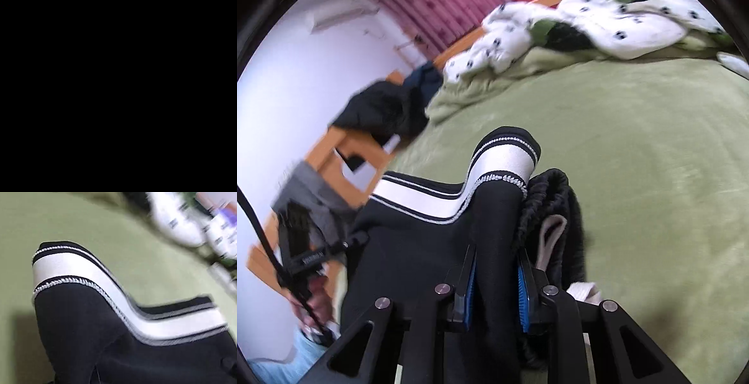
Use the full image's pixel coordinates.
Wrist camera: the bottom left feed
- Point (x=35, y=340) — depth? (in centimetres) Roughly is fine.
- about 20 cm
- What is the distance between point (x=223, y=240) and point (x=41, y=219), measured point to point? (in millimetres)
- about 758 mm
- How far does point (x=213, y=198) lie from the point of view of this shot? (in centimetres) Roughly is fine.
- about 151 cm
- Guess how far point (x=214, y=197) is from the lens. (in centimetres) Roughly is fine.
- about 150 cm
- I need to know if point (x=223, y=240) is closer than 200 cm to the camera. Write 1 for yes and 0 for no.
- 1
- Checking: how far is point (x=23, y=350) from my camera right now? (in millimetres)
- about 187 mm
